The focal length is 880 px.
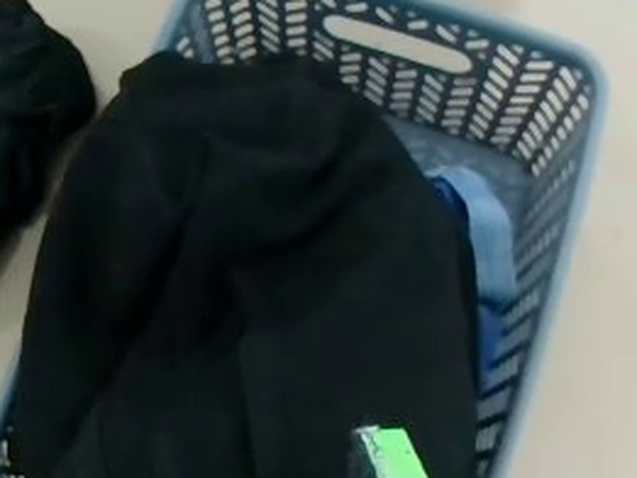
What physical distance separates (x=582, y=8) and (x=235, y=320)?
0.38 metres

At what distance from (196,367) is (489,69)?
241 mm

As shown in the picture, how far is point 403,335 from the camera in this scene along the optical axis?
0.34 m

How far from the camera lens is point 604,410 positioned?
50.7 centimetres

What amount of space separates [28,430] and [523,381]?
220 mm

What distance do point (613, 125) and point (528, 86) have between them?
11.8cm

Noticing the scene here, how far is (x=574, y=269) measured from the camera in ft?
1.75

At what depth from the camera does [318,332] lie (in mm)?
328

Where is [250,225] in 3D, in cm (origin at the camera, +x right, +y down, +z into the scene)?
(-2.6, -0.5, 34.2)

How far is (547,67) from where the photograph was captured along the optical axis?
0.45 m

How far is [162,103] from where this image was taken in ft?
1.18

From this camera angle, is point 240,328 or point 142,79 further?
point 142,79

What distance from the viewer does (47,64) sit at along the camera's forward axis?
0.52 metres

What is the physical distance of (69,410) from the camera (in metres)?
0.36

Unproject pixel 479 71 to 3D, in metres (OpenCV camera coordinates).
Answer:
(0.090, -0.090, 0.477)

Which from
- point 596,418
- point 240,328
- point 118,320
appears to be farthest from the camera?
point 596,418

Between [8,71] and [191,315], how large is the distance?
23.2 cm

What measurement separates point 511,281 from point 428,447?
0.13 m

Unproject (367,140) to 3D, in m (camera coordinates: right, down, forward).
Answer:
(0.021, -0.040, 0.363)

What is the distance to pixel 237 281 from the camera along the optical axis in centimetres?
35.2

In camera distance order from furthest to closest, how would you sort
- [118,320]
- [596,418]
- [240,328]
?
1. [596,418]
2. [118,320]
3. [240,328]

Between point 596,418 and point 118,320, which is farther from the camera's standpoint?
point 596,418
